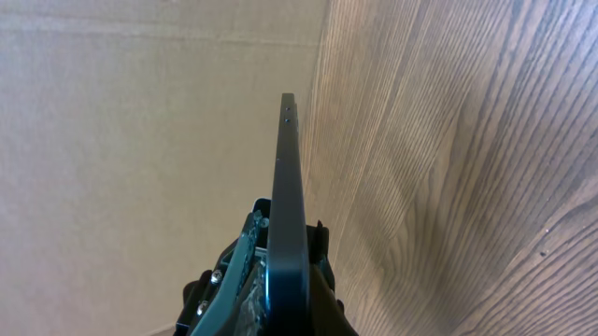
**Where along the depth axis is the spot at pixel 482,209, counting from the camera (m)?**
0.318

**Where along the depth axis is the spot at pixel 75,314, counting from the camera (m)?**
0.526

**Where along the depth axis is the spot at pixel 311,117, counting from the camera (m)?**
0.539

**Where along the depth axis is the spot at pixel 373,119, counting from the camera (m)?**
0.421

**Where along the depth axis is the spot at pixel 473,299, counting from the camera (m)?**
0.347

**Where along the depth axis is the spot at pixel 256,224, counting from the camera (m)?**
0.144

